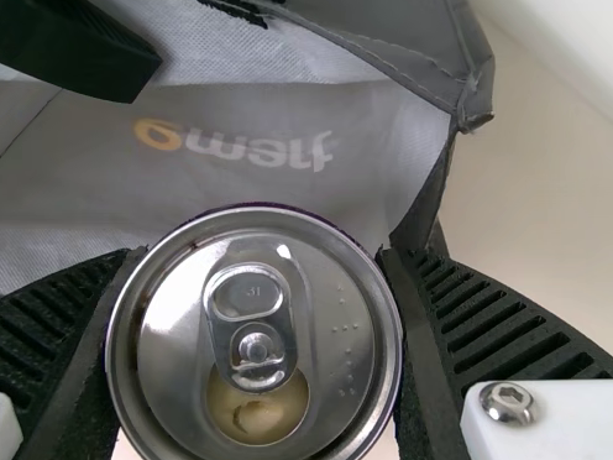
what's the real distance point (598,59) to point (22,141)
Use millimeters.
432
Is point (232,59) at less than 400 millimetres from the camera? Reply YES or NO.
YES
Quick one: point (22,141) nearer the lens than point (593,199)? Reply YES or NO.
YES
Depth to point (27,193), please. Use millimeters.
276
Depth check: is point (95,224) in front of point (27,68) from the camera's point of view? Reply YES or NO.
NO
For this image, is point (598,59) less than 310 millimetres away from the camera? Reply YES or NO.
NO
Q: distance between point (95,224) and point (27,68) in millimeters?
152
